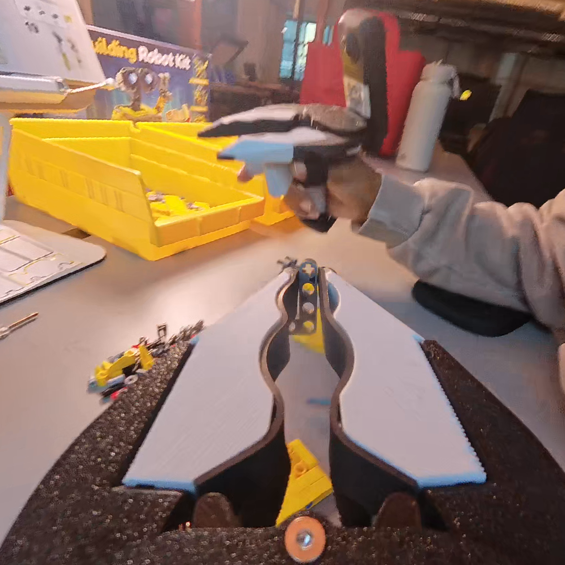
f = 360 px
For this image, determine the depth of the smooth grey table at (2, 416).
About 23.5 cm.
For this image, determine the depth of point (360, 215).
About 40.5 cm.
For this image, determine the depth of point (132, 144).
About 66.3 cm.
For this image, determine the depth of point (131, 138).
About 66.5 cm.
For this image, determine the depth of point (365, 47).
About 32.5 cm.
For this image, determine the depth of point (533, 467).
About 5.9 cm.
